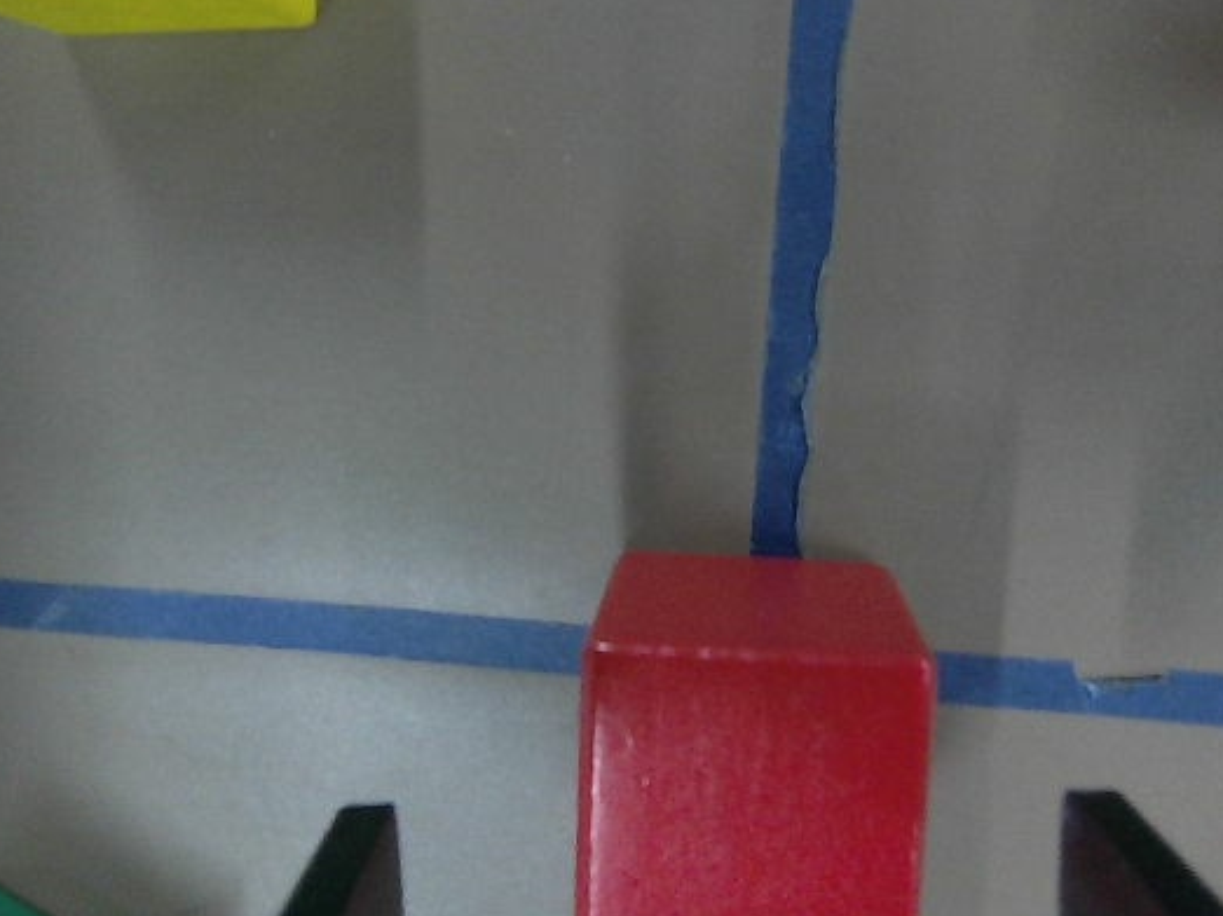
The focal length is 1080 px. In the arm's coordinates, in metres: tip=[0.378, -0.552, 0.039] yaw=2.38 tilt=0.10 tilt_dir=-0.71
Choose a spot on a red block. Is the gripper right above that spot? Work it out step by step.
Red block: pixel (760, 687)
Where the gripper would land: (724, 828)
Gap right in the image ≈ 0.005 m
Gap up in the image ≈ 0.023 m
Image right, in the arm's axes = (cos(yaw), sin(yaw)) = (cos(2.38), sin(2.38)) = (-0.724, 0.690)
Image up, in the arm's axes = (-sin(yaw), cos(yaw)) = (-0.690, -0.724)
Move = gap right * image right + gap up * image up = 0.005 * (-0.724, 0.690) + 0.023 * (-0.690, -0.724) = (-0.019, -0.013) m
Goal = tip + move = (0.378, -0.552) + (-0.019, -0.013) = (0.359, -0.565) m
Distance to move = sqrt((-0.019)^2 + (-0.013)^2) = 0.023 m
Lined up (within 0.02 m)? 0.023 >= 0.02, so no
